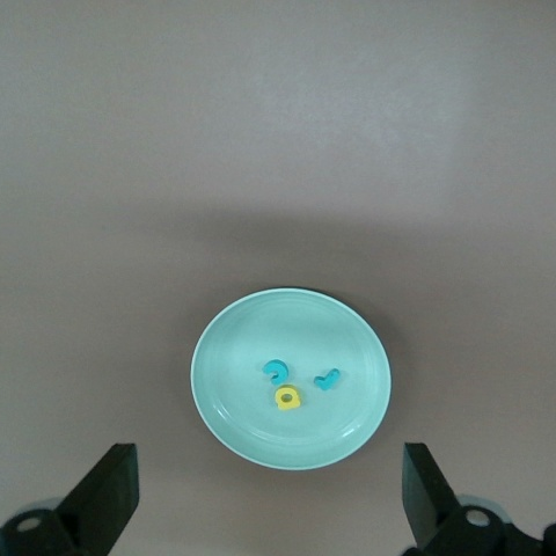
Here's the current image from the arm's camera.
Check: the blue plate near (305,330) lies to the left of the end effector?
nope
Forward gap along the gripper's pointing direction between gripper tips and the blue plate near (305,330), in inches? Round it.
11 in
